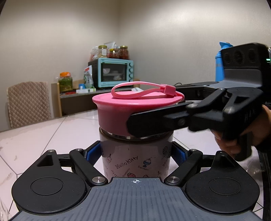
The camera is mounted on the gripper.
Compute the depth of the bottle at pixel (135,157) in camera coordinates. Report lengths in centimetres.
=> around 10.5 cm
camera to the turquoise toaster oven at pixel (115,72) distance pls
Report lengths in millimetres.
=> around 1232 mm
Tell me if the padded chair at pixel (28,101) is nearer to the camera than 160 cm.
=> yes
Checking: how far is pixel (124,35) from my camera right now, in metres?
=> around 1.330 m
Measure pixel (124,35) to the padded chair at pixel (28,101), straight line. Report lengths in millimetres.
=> around 1242 mm
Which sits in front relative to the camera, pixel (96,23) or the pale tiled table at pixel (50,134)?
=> the pale tiled table at pixel (50,134)
